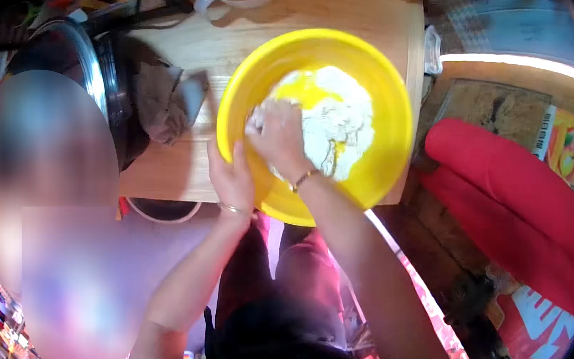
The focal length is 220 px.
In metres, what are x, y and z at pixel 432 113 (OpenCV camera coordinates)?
(0.470, -0.210, 0.568)

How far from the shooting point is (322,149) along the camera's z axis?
0.39 metres

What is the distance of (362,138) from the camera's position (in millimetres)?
415

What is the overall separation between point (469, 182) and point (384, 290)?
260mm

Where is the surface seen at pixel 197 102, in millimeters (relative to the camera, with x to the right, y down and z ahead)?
(-165, -143, 367)

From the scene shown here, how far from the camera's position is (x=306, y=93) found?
0.38 metres

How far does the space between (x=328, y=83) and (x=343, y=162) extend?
157 mm

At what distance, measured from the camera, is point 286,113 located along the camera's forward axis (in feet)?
1.15

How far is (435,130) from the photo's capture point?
39.3 centimetres

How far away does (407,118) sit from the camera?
306 millimetres

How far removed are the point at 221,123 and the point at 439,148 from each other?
0.42m

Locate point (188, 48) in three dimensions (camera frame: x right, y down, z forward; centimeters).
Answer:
(-18.0, -24.3, 32.3)

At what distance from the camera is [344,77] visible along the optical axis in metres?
0.38

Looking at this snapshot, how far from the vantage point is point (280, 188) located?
37.0cm

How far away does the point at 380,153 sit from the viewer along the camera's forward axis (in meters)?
0.37
